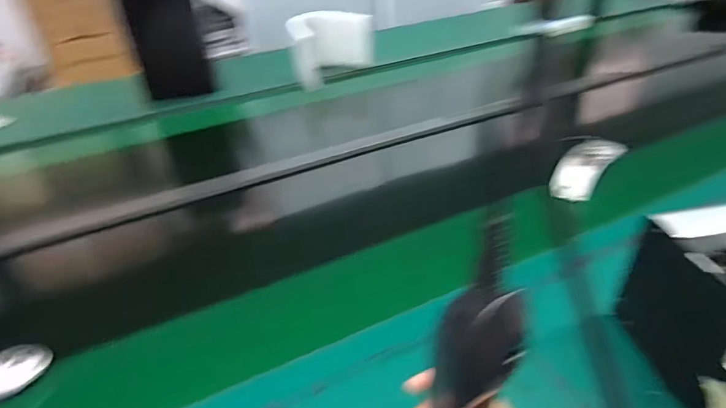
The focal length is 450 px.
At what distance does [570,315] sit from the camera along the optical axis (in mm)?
483

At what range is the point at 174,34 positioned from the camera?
111.5cm

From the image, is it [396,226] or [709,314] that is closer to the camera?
[709,314]

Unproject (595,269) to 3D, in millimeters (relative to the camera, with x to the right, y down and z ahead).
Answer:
(268, 75, 516)

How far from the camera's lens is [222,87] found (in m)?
1.25

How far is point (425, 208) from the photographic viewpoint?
1.12m

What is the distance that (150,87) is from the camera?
1.15 m

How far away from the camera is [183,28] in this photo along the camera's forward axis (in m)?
1.12

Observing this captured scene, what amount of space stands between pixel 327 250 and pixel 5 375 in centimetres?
81.4

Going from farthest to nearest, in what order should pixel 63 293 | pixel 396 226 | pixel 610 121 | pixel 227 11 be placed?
pixel 610 121, pixel 227 11, pixel 63 293, pixel 396 226

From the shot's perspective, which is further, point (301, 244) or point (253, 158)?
point (253, 158)

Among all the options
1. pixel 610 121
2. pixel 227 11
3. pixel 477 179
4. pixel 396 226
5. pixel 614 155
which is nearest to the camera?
pixel 614 155

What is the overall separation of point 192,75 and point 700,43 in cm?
162.1

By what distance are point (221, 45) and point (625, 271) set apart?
4.739 feet

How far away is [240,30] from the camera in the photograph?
1.53 m

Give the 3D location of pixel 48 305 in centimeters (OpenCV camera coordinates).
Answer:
(-92.2, 29.8, 131.3)

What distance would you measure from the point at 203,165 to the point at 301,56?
81.2 centimetres

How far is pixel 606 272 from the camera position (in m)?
0.51

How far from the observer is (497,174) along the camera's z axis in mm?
995

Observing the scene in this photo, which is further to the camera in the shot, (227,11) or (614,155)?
(227,11)

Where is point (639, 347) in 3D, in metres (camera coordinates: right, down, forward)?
(0.282, 0.147, 0.457)

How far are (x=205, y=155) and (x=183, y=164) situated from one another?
0.13m

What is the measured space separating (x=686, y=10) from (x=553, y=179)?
132.9cm
